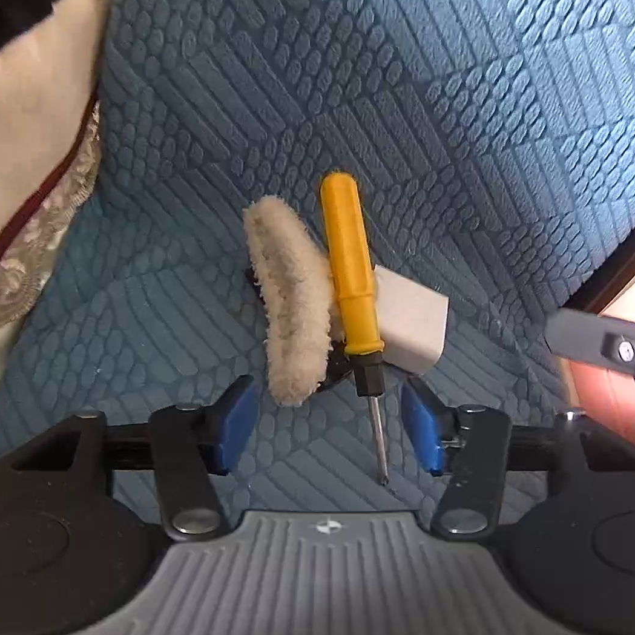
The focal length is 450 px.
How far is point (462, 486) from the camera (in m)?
0.07
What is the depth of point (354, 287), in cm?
21.7
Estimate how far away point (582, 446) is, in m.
0.08
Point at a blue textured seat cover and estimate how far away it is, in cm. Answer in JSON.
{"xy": [514, 71], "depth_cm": 20.4}
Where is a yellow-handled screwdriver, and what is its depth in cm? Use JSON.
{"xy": [350, 259], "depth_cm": 21.9}
